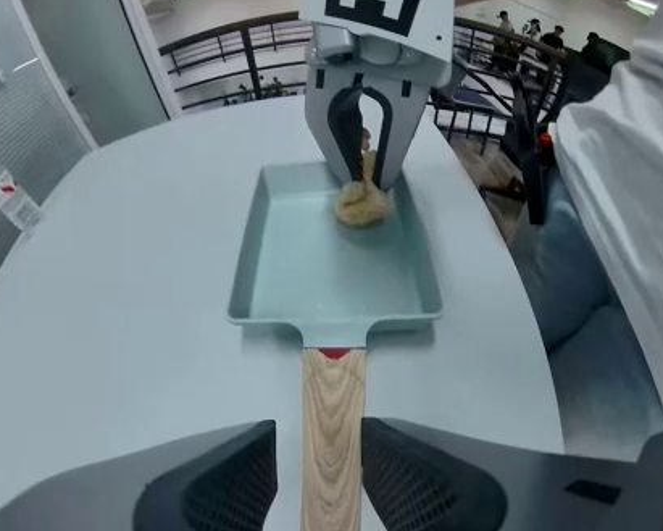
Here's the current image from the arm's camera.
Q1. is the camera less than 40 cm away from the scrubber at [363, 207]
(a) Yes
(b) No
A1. (a)

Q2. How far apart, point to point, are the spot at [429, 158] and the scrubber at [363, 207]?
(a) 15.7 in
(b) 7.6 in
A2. (b)

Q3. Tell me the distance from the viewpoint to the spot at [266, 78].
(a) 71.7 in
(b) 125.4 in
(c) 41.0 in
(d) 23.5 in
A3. (a)

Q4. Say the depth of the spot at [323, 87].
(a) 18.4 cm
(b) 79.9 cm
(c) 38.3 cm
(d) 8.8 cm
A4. (a)

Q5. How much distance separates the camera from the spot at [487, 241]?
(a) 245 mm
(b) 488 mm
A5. (a)

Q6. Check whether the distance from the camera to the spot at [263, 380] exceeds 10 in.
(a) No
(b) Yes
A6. (a)

